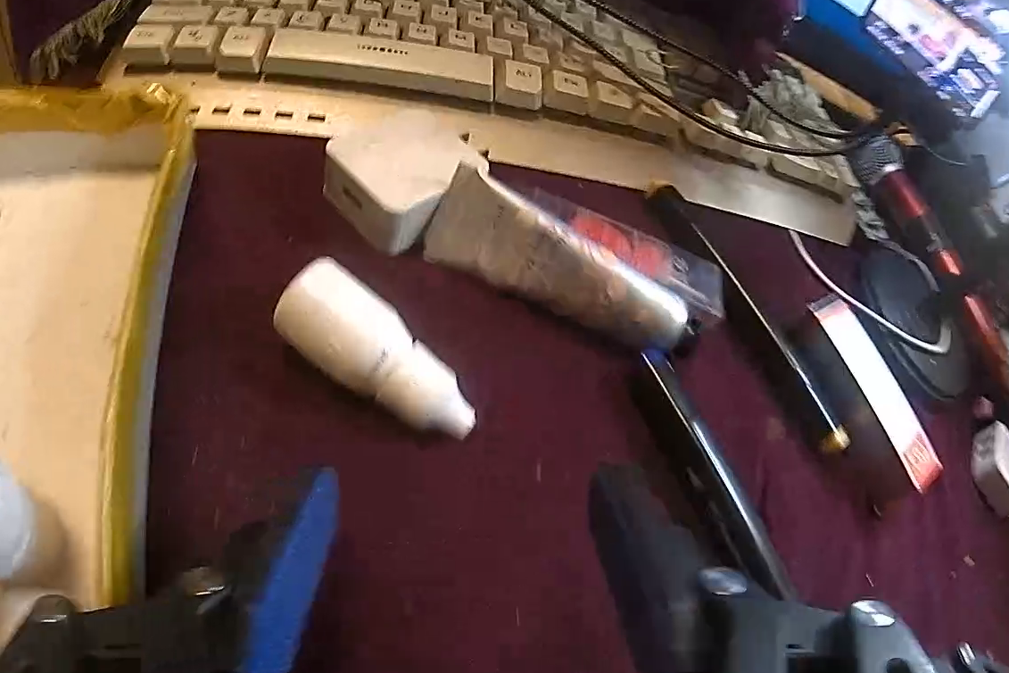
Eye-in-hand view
Operator: Hooking the yellow-taped box at <8, 228> and towing it leftward across the picture would take it which way, toward the centre or away from the centre?
a) toward the centre
b) away from the centre
Robot: b
Operator: Sorting the white dropper bottle at <365, 342> and the metallic tube by pixel x in ascending order, which comes first, the metallic tube or the white dropper bottle at <365, 342>?
a) the metallic tube
b) the white dropper bottle
Robot: b
Operator: If the metallic tube is going to bump into the white dropper bottle at <365, 342> by moving sideways, it has to move which way in the picture, left or right?
a) left
b) right
Robot: a
